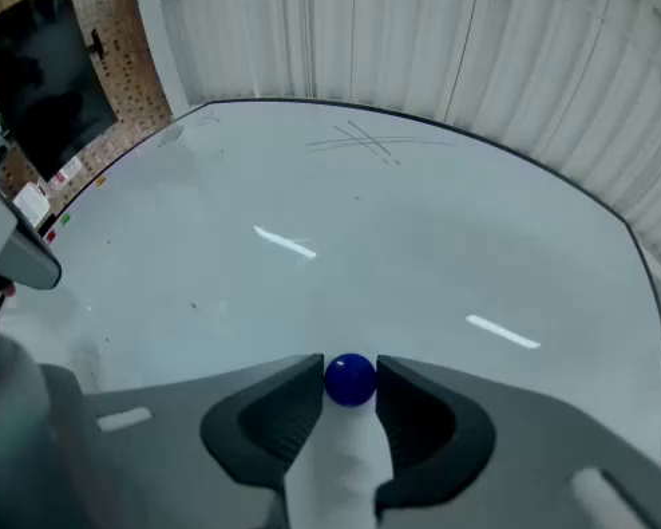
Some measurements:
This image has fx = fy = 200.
[request] I want to know how far pixel (x=481, y=162) is from the camera. (in mm) Just the number.
[reply] 237
[request] I want to know how far the blue magnet at pixel (x=349, y=381) is from the camera. (in mm) Just the number.
[reply] 104
[request] I want to know how far pixel (x=523, y=145) is from the camera. (in mm) Just the number.
[reply] 967
[request] I want to know how far pixel (x=336, y=170) is from the camera. (in mm) Just the number.
[reply] 224
[request] I want to know how far pixel (x=503, y=220) is from the camera. (in mm) Just the number.
[reply] 172
[request] I want to know how far pixel (x=372, y=162) is from the camera. (in mm) Just the number.
[reply] 232
